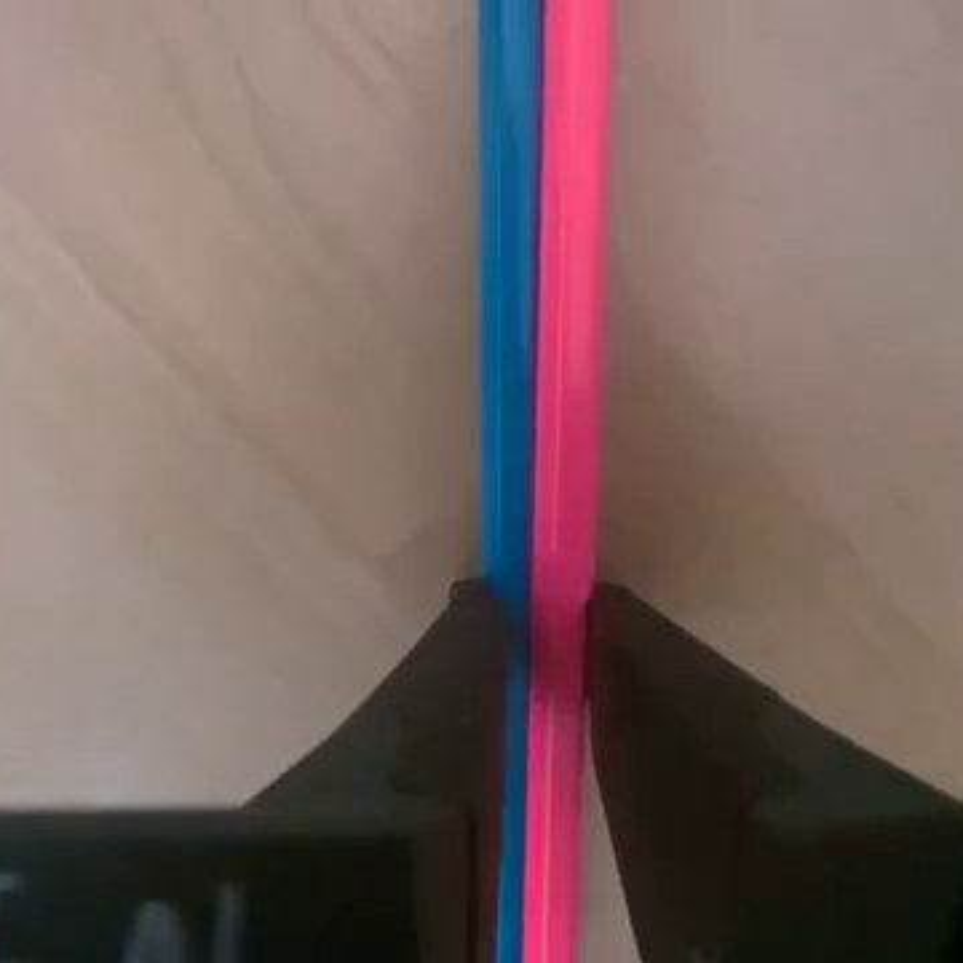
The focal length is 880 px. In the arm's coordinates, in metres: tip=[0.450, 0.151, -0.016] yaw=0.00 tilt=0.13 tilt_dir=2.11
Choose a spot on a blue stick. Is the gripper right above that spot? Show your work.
Blue stick: at (501, 319)
Where the gripper would land: (559, 633)
Gap right in the picture ≈ -0.007 m
Gap up in the picture ≈ 0.039 m
Picture right, in the arm's axes = (cos(yaw), sin(yaw)) = (cos(0.00), sin(0.00)) = (1.000, 0.000)
Picture up, in the arm's axes = (-sin(yaw), cos(yaw)) = (0.000, 1.000)
Move = gap right × picture right + gap up × picture up = -0.007 × (1.000, 0.000) + 0.039 × (0.000, 1.000) = (-0.007, 0.039) m
Goal = tip + move = (0.450, 0.151) + (-0.007, 0.039) = (0.443, 0.190) m
Distance to move = √((-0.007)² + 0.039²) = 0.040 m
Lined up (within 0.02 m)? 0.040 ≥ 0.02, so no
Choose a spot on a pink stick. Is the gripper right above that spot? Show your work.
Pink stick: at (560, 579)
Where the gripper would land: (559, 633)
Gap right in the picture ≈ 0.000 m
Gap up in the picture ≈ 0.012 m
Picture right, in the arm's axes = (cos(yaw), sin(yaw)) = (cos(0.00), sin(0.00)) = (1.000, 0.000)
Picture up, in the arm's axes = (-sin(yaw), cos(yaw)) = (0.000, 1.000)
Move = gap right × picture right + gap up × picture up = 0.000 × (1.000, 0.000) + 0.012 × (0.000, 1.000) = (0.000, 0.012) m
Goal = tip + move = (0.450, 0.151) + (0.000, 0.012) = (0.450, 0.163) m
Distance to move = √(0.000² + 0.012²) = 0.012 m
Lined up (within 0.02 m)? 0.012 < 0.02, so yes
